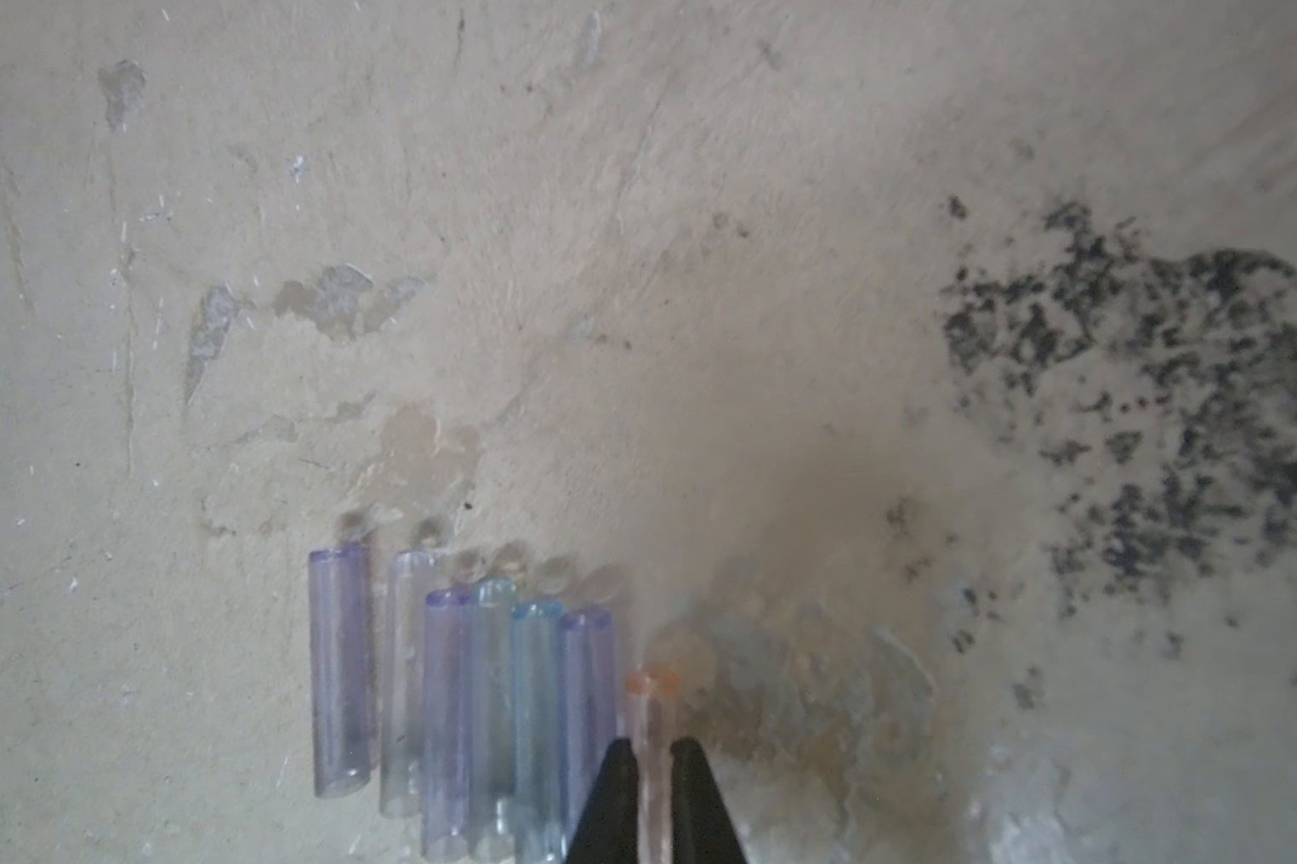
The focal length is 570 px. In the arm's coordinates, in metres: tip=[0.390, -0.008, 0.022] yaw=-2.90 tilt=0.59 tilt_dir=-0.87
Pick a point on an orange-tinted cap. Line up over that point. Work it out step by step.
Orange-tinted cap: at (652, 707)
Spot straight below the gripper: (671, 746)
Offset right in the picture ≈ -0.003 m
Offset up in the picture ≈ 0.007 m
Picture right, in the arm's axes = (cos(yaw), sin(yaw)) = (cos(-2.90), sin(-2.90)) = (-0.971, -0.239)
Picture up, in the arm's axes = (-sin(yaw), cos(yaw)) = (0.239, -0.971)
Move = offset right × picture right + offset up × picture up = -0.003 × (-0.971, -0.239) + 0.007 × (0.239, -0.971) = (0.005, -0.006) m
Goal = tip + move = (0.390, -0.008) + (0.005, -0.006) = (0.395, -0.014) m
Distance to move = √(0.005² + (-0.006)²) = 0.008 m
Already lined up (within 0.02 m)? 0.008 < 0.02, so yes
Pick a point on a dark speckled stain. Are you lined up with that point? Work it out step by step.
Dark speckled stain: at (1146, 398)
Spot straight below the gripper: (671, 746)
Offset right in the picture ≈ 0.074 m
Offset up in the picture ≈ 0.058 m
Picture right, in the arm's axes = (cos(yaw), sin(yaw)) = (cos(-2.90), sin(-2.90)) = (-0.971, -0.239)
Picture up, in the arm's axes = (-sin(yaw), cos(yaw)) = (0.239, -0.971)
Move = offset right × picture right + offset up × picture up = 0.074 × (-0.971, -0.239) + 0.058 × (0.239, -0.971) = (-0.058, -0.074) m
Goal = tip + move = (0.390, -0.008) + (-0.058, -0.074) = (0.332, -0.082) m
Distance to move = √((-0.058)² + (-0.074)²) = 0.094 m
Lined up (within 0.02 m)? 0.094 ≥ 0.02, so no
